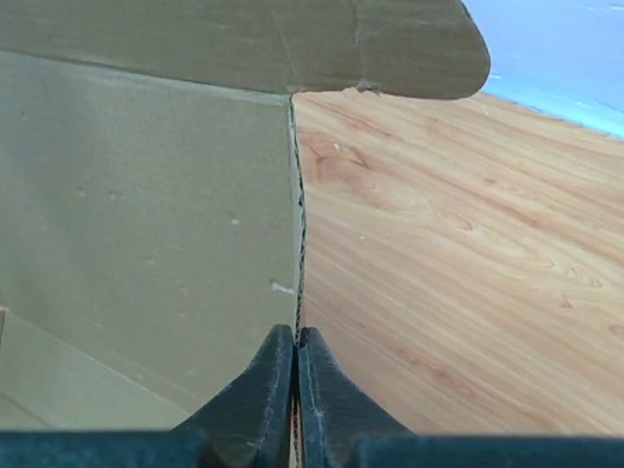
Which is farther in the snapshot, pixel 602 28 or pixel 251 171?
pixel 602 28

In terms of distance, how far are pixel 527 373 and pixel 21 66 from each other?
0.306 meters

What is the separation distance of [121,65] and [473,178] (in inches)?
12.76

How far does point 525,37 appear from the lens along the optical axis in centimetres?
47.6

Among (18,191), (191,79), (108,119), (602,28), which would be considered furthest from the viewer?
(602,28)

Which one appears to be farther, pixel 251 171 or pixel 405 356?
pixel 405 356

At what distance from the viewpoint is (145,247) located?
228 millimetres

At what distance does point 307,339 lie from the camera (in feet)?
0.429

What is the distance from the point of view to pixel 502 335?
1.131 ft

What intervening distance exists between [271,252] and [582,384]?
22.8 centimetres

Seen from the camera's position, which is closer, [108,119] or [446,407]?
[108,119]

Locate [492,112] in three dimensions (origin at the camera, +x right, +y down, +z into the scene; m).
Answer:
(0.161, -0.107, 0.494)

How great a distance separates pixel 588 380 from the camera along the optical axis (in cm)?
31.7

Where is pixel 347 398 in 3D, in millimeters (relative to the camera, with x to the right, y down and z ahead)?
(6, 28, 93)

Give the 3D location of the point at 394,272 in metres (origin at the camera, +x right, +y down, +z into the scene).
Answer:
(0.059, 0.028, 0.392)

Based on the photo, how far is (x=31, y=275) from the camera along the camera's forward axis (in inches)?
12.04

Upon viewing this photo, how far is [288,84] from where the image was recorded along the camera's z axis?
0.509ft

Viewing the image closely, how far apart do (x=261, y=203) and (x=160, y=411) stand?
0.544 feet

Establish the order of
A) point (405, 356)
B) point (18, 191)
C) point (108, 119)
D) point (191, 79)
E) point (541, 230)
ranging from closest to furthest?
point (191, 79), point (108, 119), point (18, 191), point (405, 356), point (541, 230)

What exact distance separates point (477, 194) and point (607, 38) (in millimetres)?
154

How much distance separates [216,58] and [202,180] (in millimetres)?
46

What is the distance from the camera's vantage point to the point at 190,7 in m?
0.150

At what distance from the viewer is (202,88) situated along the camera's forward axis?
0.172 metres
